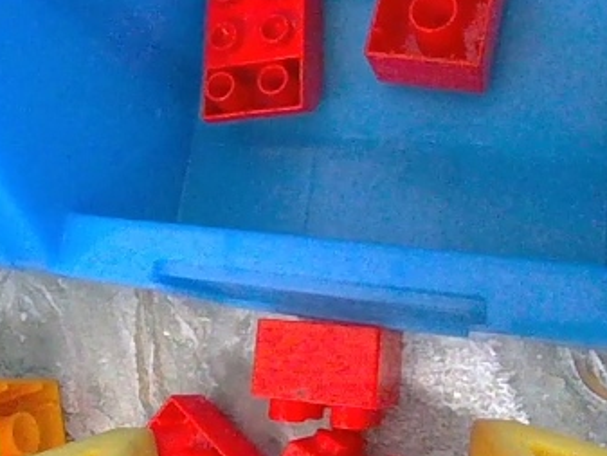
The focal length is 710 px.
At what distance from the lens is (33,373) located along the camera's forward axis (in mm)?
232

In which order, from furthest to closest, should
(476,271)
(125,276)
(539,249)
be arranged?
1. (539,249)
2. (125,276)
3. (476,271)

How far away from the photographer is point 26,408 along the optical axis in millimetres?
209

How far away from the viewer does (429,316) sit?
0.153 metres

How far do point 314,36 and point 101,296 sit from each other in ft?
0.352

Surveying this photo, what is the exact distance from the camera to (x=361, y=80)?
0.213m

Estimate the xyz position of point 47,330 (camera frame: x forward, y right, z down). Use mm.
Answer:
(234, -84, 34)

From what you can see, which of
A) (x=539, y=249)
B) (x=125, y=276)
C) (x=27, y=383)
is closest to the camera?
(x=125, y=276)

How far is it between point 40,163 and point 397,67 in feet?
0.317

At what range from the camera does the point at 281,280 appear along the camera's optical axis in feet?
0.507

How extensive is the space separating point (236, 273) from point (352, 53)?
3.62 inches

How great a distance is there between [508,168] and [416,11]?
0.050 meters

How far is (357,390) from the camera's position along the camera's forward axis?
168 mm

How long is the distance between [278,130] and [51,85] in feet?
0.245

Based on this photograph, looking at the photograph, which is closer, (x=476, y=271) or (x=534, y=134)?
(x=476, y=271)

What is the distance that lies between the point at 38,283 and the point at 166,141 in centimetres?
7.1

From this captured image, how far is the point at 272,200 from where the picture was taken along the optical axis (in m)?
0.214

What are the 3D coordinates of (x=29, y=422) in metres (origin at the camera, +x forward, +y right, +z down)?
(0.205, -0.079, 0.056)

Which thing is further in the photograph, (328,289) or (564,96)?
(564,96)

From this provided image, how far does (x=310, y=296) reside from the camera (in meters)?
0.156

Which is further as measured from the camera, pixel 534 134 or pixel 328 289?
pixel 534 134

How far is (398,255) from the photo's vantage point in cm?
14.7

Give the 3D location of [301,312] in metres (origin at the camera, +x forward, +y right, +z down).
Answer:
(0.180, 0.000, 0.021)
